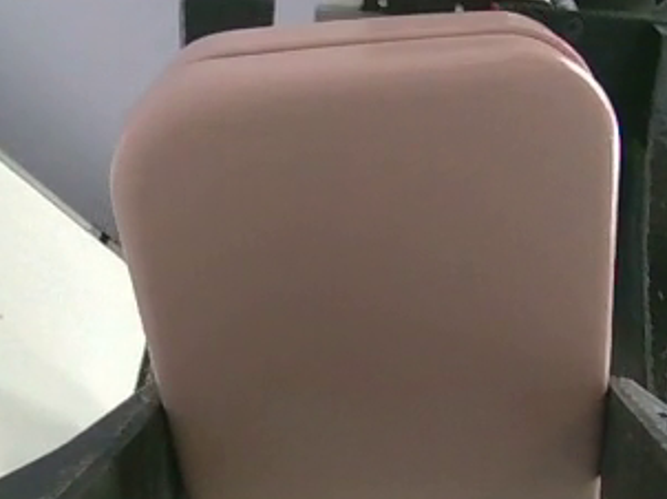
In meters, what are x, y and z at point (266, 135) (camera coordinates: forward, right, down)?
(0.121, -0.009, -0.015)

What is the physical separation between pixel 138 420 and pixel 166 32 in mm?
645

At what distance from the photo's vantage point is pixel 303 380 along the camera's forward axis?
5.23 inches

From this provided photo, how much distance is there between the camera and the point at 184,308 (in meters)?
0.13

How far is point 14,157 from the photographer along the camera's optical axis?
76.6cm

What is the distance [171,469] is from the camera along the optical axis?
0.13 m

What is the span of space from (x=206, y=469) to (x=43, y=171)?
0.68 m

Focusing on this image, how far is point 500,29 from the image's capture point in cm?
12.4

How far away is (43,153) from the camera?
76.6 cm

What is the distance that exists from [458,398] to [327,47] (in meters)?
0.06

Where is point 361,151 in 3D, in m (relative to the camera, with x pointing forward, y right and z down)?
(0.121, 0.004, -0.014)

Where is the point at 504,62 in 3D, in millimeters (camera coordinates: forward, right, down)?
(118, 24, -26)

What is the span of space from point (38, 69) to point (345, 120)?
67.1 centimetres

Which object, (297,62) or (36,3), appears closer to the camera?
(297,62)

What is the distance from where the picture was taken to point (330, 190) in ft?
0.40

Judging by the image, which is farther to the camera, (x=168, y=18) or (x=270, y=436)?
(x=168, y=18)

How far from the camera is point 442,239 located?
12.6 cm

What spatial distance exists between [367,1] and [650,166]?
8.3cm

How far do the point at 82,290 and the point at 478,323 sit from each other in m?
0.58

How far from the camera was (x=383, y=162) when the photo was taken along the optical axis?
0.12m
